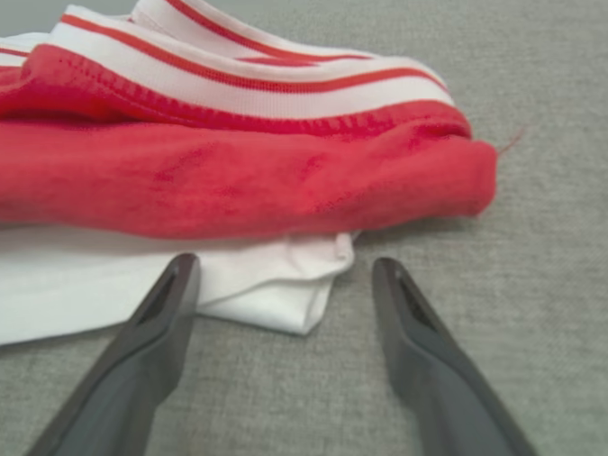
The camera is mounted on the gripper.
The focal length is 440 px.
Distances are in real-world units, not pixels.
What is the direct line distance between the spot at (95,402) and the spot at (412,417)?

Estimated: 0.057 m.

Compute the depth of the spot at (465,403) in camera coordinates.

0.069 m, roughly.

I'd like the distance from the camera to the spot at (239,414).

Around 0.090 m.

